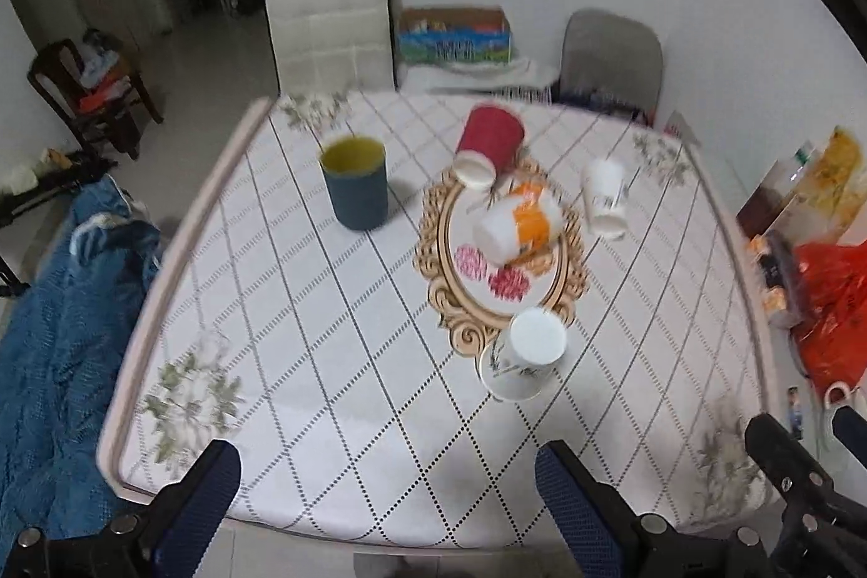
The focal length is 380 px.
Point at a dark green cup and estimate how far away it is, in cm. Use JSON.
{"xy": [353, 164], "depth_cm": 40.9}
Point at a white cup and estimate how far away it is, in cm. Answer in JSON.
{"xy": [603, 192], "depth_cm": 41.2}
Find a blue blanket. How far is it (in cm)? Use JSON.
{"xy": [62, 347], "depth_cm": 70.2}
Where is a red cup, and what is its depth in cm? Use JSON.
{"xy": [493, 136], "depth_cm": 44.2}
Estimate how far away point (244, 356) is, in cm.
40.9
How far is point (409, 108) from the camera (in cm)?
57.8
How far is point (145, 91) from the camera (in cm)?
167.1
